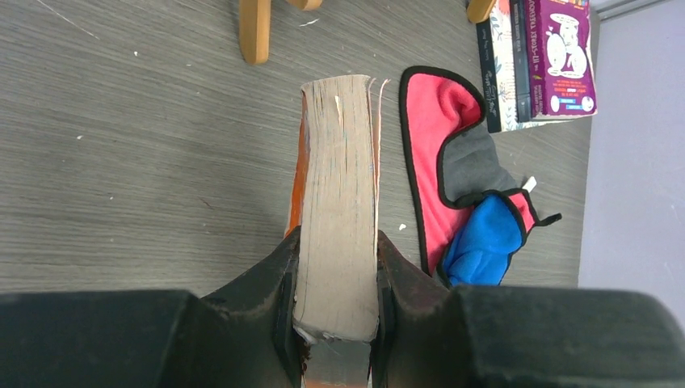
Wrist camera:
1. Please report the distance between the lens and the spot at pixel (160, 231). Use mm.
267 mm
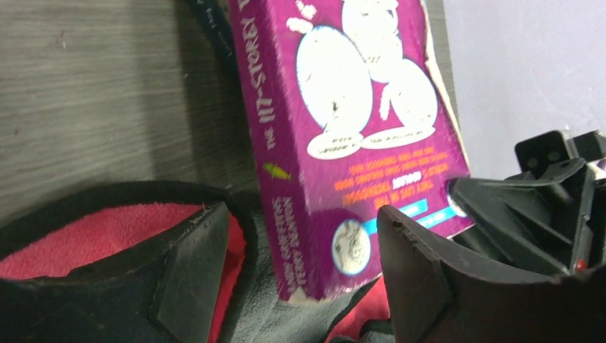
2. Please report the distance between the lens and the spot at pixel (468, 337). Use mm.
66 mm
